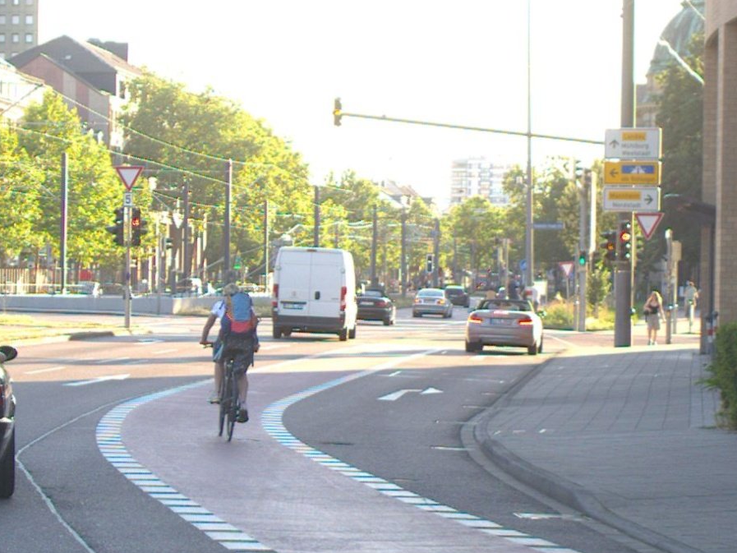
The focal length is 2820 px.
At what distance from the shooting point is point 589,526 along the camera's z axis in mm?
18446

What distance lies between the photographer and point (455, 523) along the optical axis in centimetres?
1814

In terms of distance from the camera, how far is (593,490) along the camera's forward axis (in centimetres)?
2088

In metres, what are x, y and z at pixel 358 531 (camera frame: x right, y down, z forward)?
(-0.06, 1.54, 17.15)

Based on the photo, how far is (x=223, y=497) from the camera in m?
19.5

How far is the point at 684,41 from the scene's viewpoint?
77429mm

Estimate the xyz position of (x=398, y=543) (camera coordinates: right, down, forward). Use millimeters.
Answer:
(173, 1540, 16340)

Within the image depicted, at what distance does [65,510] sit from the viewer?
18023mm

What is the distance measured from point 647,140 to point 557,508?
5831 cm

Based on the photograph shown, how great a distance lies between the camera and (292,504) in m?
19.4

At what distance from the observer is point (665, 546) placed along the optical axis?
56.3 ft

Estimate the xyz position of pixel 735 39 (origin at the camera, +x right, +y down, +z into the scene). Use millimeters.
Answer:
(8113, -5198, 62854)

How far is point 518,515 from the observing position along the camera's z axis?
62.5 ft
